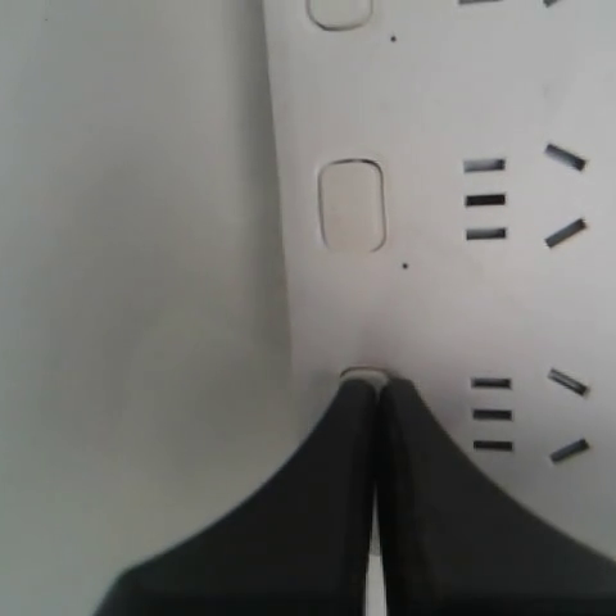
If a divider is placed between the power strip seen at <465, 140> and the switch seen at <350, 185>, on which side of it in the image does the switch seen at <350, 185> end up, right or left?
left
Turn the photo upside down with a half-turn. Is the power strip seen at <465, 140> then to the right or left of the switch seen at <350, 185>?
left
